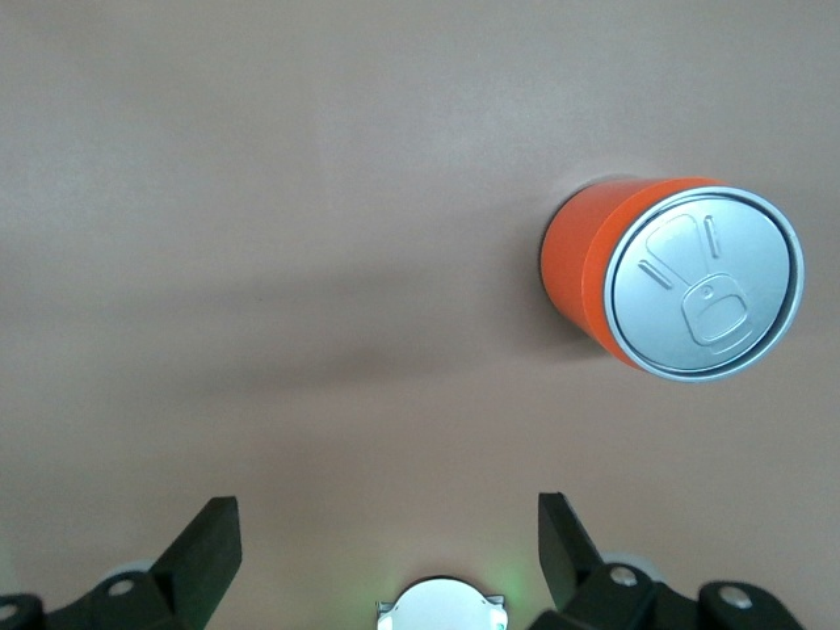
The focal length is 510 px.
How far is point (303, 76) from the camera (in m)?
0.57
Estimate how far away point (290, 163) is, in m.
0.59
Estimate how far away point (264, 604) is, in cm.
73.7
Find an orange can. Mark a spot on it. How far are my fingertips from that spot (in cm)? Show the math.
Where the fingertips would meet: pixel (389, 502), depth ≈ 16.4 cm
Orange can: pixel (677, 272), depth ≈ 41.9 cm
Forward = object depth − fingertip depth = 41.9 − 16.4 = 25.5 cm
Right of the fingertips ≈ 22.2 cm
Down from the fingertips ≈ -9.7 cm
Straight-line distance = √(forward² + right² + down²) = √(25.5² + 22.2² + (-9.7)²) = 35.2 cm
